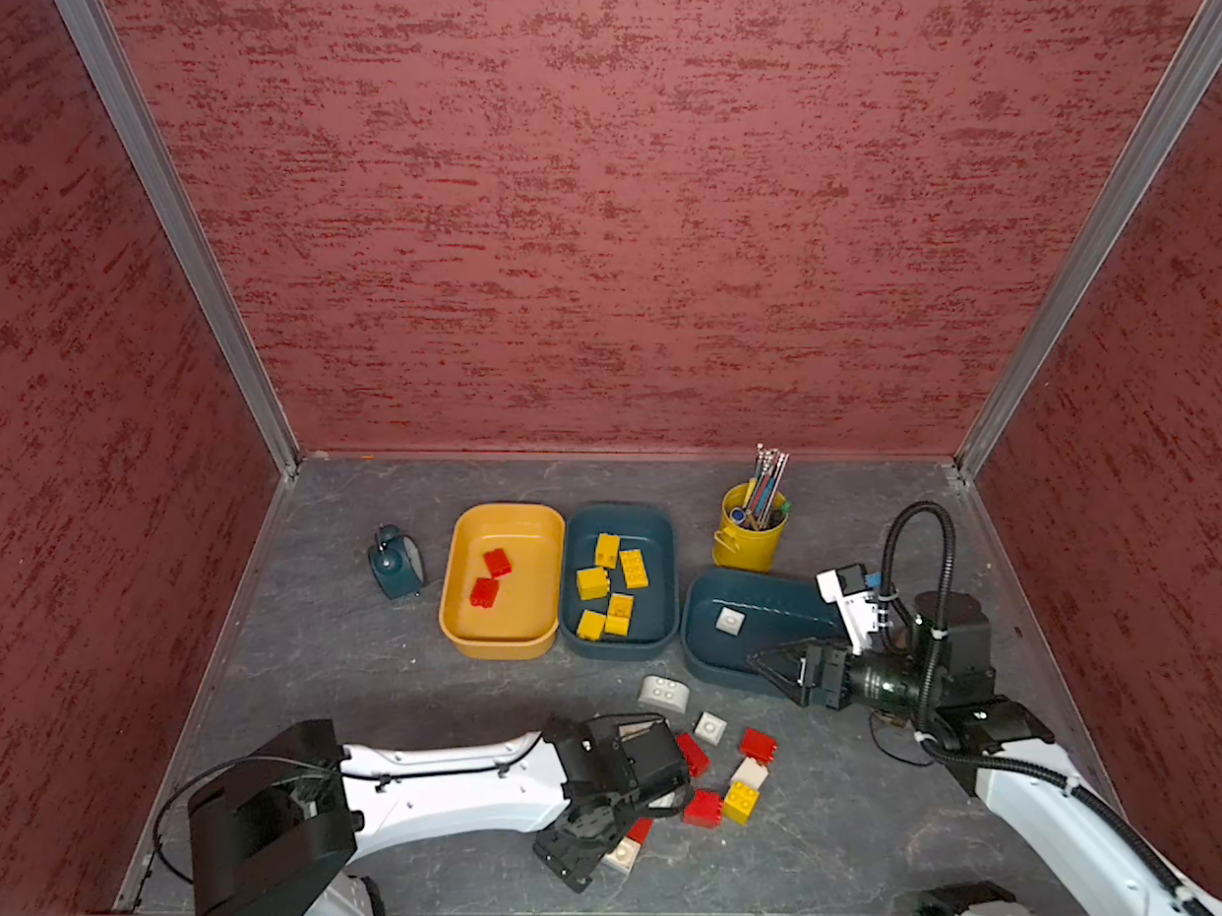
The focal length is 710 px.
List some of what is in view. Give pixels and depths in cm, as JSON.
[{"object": "yellow rectangular bin", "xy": [503, 580], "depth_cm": 107.9}, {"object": "small teal bottle", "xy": [397, 558], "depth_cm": 100.6}, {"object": "white lego", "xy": [751, 771], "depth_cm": 88.5}, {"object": "pens in cup", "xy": [771, 465], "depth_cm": 101.0}]
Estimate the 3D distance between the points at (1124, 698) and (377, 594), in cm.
101.7
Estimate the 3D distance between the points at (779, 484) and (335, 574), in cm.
67.9
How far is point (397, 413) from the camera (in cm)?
121.7
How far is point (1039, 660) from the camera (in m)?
1.052
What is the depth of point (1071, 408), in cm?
103.5
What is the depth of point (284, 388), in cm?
117.6
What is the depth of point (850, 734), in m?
0.929
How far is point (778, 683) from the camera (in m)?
0.733
